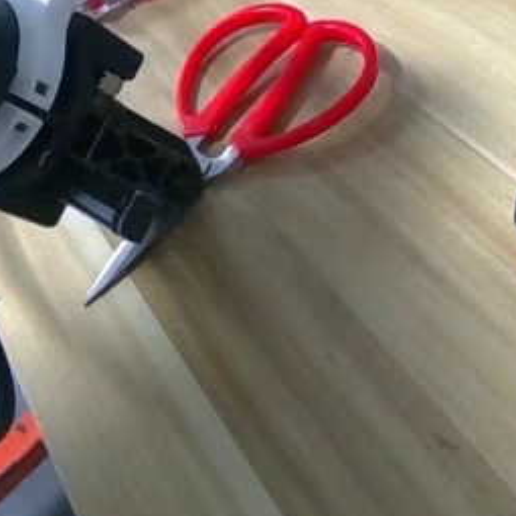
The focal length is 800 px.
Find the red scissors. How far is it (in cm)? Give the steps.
Pixel: (298, 35)
Opposite edges: (178, 120), (363, 33)
Apparent size = sqrt((363 - 178)^2 + (120 - 33)^2) = 204 px
Physical size ≈ 9.3 cm
Distance = focal length * physical size / apparent size = 800 * 9.3 / 204 = 36.5 cm
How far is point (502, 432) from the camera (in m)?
0.240
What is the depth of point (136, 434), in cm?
27.3
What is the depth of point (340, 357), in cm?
27.1
